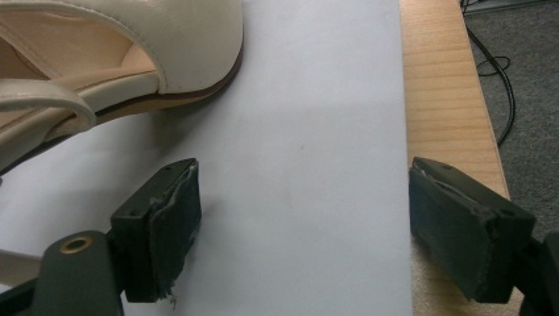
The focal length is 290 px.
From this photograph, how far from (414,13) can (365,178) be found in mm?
118

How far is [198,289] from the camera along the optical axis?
8.6cm

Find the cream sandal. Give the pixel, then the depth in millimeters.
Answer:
(132, 40), 91 millimeters

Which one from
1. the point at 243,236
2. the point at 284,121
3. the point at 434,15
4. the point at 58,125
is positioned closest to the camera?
the point at 58,125

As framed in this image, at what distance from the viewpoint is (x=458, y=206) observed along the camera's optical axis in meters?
0.065

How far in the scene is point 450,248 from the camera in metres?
0.069

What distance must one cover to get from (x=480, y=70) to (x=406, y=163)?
1049mm

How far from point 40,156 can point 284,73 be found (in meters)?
0.134

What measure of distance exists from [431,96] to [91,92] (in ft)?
0.425

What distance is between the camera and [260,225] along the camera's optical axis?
0.098 m

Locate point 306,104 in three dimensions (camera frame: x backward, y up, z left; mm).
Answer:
(-120, 22, -12)

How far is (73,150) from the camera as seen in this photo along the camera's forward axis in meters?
0.144

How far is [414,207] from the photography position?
0.265ft

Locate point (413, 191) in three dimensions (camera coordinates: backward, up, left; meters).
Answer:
(-0.081, -0.010, -0.038)

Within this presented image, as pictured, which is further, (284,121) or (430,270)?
(284,121)

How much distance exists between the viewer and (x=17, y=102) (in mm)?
60

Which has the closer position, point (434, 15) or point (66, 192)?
point (66, 192)

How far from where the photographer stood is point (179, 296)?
0.274 feet
